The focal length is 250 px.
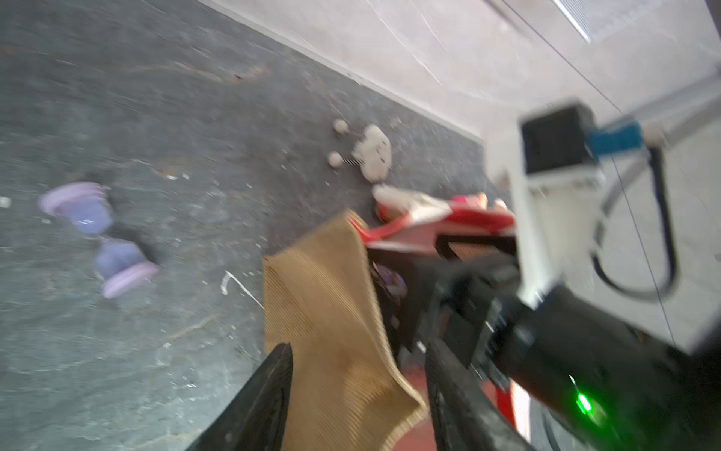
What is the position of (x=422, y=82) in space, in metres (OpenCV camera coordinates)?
(0.133, -0.265, 0.536)

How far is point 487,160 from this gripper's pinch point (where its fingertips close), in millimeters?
120

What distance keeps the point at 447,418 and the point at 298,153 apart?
376 mm

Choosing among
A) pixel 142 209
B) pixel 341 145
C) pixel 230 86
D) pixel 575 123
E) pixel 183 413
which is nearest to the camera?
pixel 575 123

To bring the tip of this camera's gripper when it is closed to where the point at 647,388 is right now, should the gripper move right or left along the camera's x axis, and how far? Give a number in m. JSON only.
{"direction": "right", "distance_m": 0.109}

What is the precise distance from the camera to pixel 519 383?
136 mm

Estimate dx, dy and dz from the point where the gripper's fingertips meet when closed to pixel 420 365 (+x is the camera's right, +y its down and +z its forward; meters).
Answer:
(0.034, 0.028, 0.046)

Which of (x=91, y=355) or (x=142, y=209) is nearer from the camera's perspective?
(x=91, y=355)

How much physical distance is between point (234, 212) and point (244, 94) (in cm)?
17.4

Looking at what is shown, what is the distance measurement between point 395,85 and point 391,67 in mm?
43

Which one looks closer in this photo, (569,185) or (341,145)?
(569,185)

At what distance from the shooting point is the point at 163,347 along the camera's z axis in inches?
10.33

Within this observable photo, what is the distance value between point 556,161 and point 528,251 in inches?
1.74

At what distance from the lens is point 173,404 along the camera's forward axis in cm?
25.6

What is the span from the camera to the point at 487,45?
1.527 ft

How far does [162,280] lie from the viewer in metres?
0.28

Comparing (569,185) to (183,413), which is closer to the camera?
(569,185)

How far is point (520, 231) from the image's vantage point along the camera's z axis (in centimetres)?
13.5

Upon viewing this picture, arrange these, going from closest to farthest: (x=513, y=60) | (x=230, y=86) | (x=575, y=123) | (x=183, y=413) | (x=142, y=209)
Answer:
(x=575, y=123), (x=183, y=413), (x=142, y=209), (x=230, y=86), (x=513, y=60)

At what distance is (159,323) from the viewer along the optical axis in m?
0.27

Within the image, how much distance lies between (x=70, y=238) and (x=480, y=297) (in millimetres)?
367

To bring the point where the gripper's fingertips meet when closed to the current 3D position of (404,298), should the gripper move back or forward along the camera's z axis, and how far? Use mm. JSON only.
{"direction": "forward", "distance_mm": 41}

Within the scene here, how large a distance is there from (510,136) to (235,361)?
1.103 feet

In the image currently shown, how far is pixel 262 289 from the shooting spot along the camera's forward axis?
0.32m

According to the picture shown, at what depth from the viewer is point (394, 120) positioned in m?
0.53

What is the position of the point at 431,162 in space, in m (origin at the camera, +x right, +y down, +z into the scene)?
(0.157, -0.110, 0.553)

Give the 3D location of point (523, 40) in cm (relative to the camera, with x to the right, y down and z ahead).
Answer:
(29.7, -29.8, 45.7)
